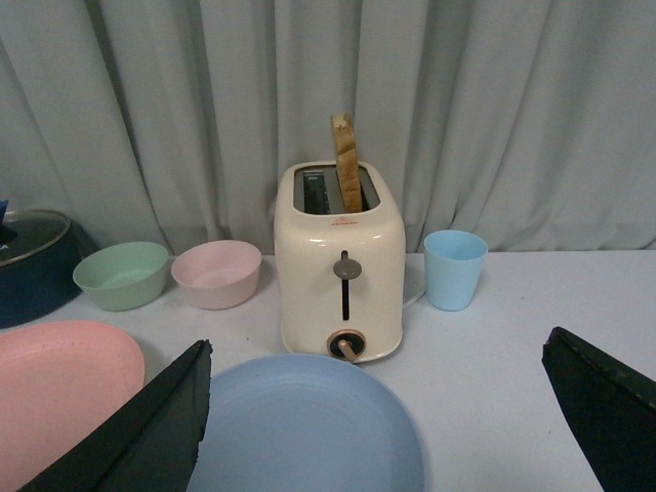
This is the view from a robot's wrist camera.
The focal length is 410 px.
the light blue plate seen at column 299, row 422 relative offset (hand frame) - left by 35 millimetres, down by 253 millimetres and forward by 168 millimetres
the pink plate seen at column 69, row 373 L/R - left
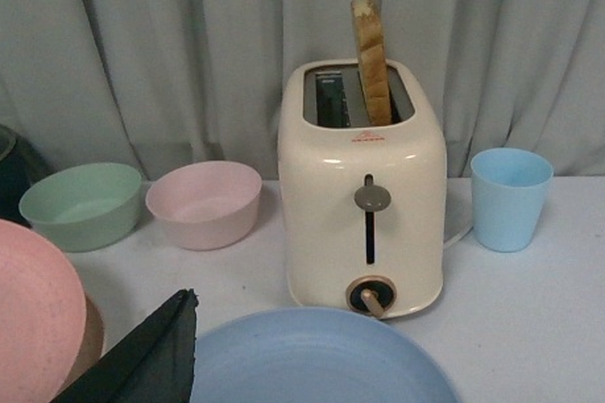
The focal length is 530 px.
the pink plate seen at column 5, row 300 relative offset (hand frame) - left by 270 millimetres, down by 213 millimetres and forward by 220 millimetres
the light blue plate seen at column 310, row 395 L/R - left
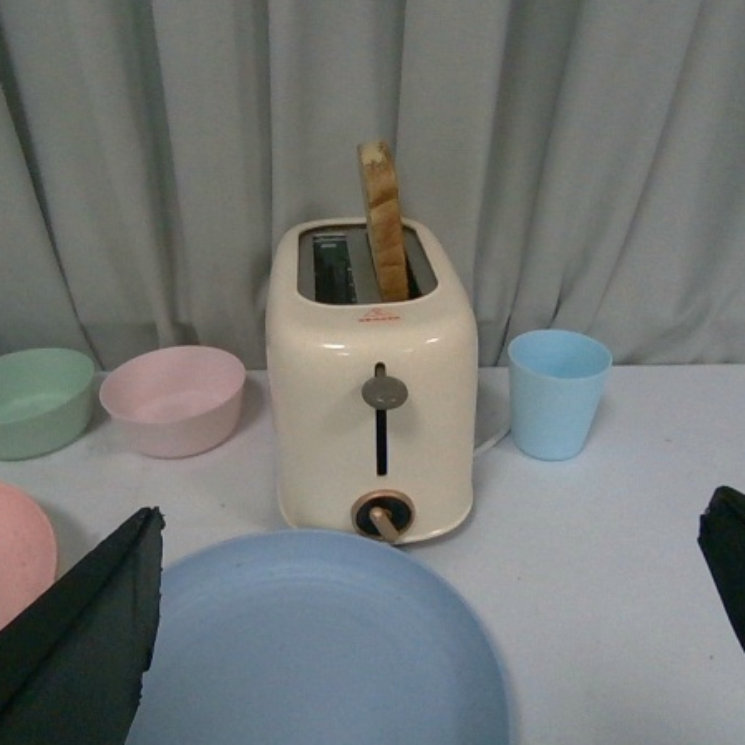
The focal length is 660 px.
the light blue plate seen at column 306, row 641 relative offset (hand frame) - left by 35 millimetres, down by 254 millimetres and forward by 168 millimetres
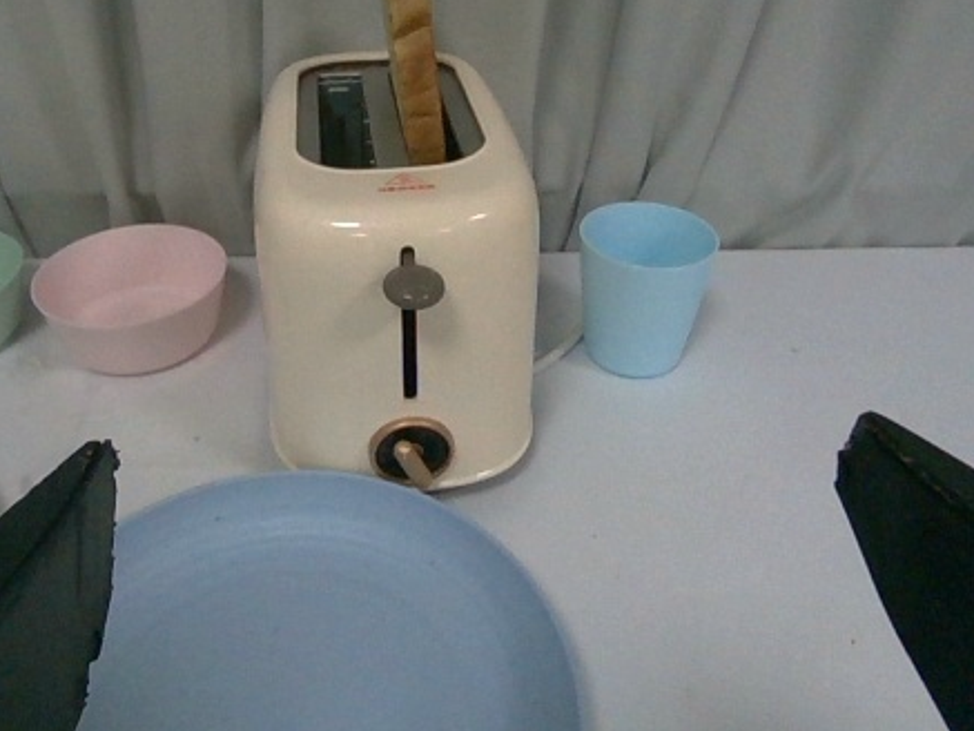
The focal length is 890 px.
the light blue plate seen at column 308, row 620 relative offset (hand frame) - left by 35 millimetres, down by 254 millimetres and forward by 168 millimetres
